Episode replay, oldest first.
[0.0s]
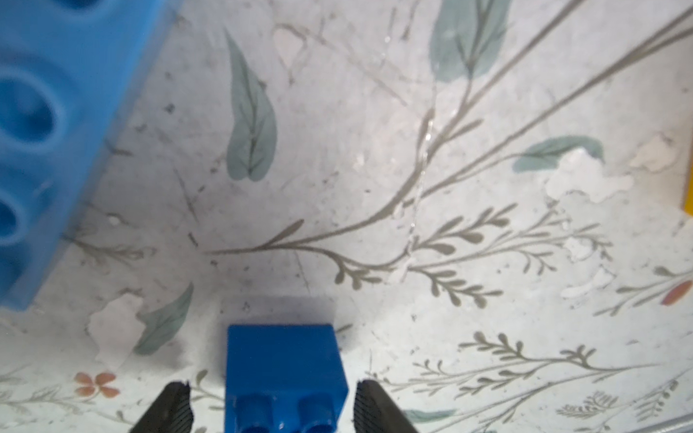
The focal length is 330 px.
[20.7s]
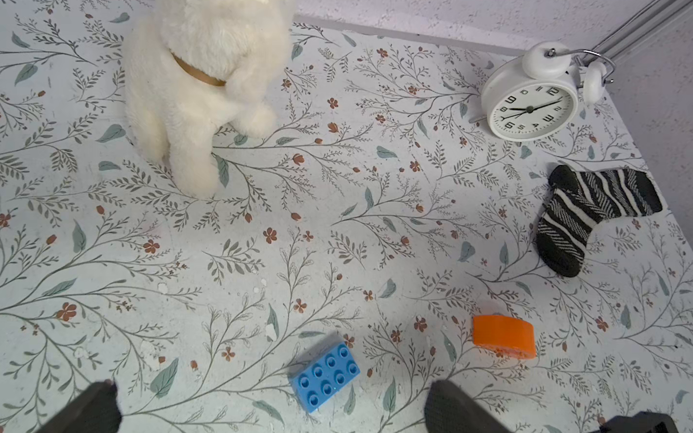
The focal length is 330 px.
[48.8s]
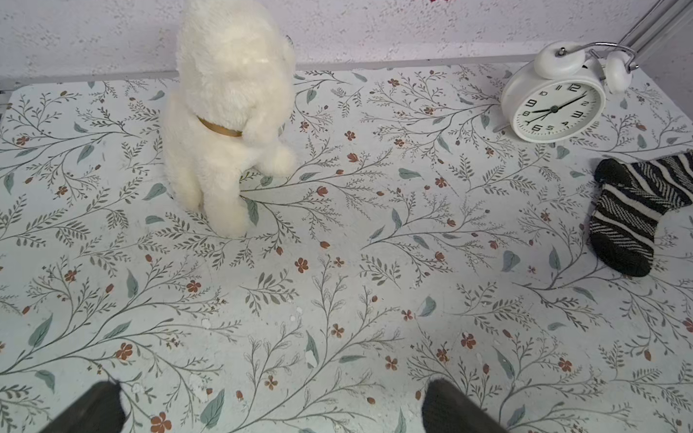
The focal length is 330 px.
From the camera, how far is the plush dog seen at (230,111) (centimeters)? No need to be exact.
27 centimeters

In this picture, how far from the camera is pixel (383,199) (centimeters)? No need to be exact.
46 centimeters

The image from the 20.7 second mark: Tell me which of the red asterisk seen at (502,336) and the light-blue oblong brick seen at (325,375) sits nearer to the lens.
The light-blue oblong brick

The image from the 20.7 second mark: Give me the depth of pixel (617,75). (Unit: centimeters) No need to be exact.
81 centimeters

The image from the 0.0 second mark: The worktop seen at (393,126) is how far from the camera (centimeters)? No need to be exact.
7 centimeters

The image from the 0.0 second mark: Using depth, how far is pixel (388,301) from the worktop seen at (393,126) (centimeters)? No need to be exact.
5 centimeters

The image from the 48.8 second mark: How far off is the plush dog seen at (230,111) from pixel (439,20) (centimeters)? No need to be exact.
47 centimeters

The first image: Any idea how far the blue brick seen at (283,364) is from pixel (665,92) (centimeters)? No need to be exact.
10 centimeters

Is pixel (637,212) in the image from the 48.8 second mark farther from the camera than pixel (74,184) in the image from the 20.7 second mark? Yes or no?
Yes

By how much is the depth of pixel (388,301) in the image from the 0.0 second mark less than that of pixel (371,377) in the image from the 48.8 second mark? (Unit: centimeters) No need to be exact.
26 centimeters

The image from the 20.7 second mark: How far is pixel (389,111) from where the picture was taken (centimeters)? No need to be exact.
49 centimeters

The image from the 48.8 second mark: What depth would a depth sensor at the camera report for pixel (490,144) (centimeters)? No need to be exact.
55 centimeters

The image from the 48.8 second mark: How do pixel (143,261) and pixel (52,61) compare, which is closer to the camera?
Pixel (143,261)

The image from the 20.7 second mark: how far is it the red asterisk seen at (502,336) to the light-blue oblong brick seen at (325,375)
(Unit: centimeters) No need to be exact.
21 centimeters

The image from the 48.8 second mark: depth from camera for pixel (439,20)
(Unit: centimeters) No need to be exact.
60 centimeters

